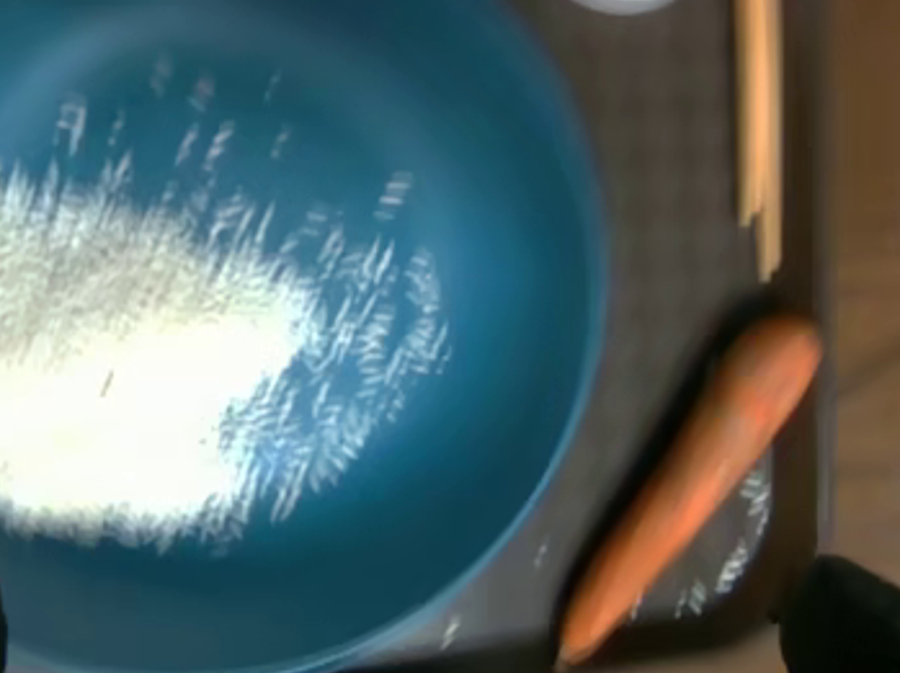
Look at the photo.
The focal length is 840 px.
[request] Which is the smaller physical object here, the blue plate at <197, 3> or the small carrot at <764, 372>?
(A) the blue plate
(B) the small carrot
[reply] (B)
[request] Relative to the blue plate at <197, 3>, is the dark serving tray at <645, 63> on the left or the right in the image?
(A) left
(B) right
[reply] (B)
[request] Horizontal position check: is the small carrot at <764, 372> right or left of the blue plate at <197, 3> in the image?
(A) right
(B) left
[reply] (A)
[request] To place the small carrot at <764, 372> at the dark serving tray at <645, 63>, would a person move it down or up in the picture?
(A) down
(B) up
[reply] (B)
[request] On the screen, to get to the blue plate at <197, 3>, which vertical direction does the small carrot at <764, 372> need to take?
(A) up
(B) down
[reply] (A)
